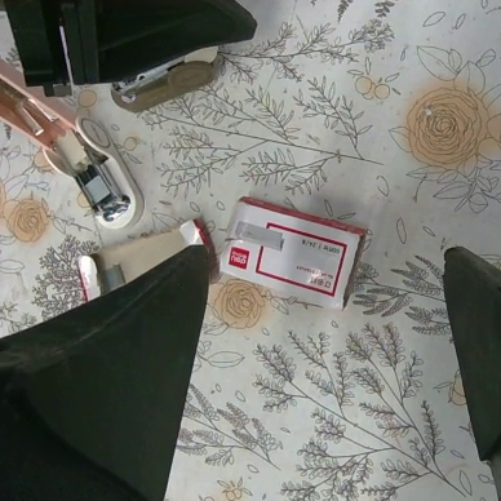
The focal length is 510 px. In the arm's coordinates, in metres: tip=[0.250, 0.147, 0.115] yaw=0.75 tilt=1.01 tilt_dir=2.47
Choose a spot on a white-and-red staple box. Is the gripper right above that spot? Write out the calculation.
White-and-red staple box: pixel (297, 249)
Where the gripper would land: (379, 259)
Offset right in the image ~ -0.038 m
Offset up in the image ~ 0.004 m
Image right, in the arm's axes = (cos(yaw), sin(yaw)) = (cos(0.75), sin(0.75)) = (0.732, 0.682)
Image up, in the arm's axes = (-sin(yaw), cos(yaw)) = (-0.682, 0.732)
Move = offset right * image right + offset up * image up = -0.038 * (0.732, 0.682) + 0.004 * (-0.682, 0.732) = (-0.031, -0.023) m
Target = tip + move = (0.250, 0.147) + (-0.031, -0.023) = (0.219, 0.124) m
Distance to move = sqrt((-0.031)**2 + (-0.023)**2) = 0.039 m
Lined up (within 0.02 m)? 0.039 >= 0.02, so no
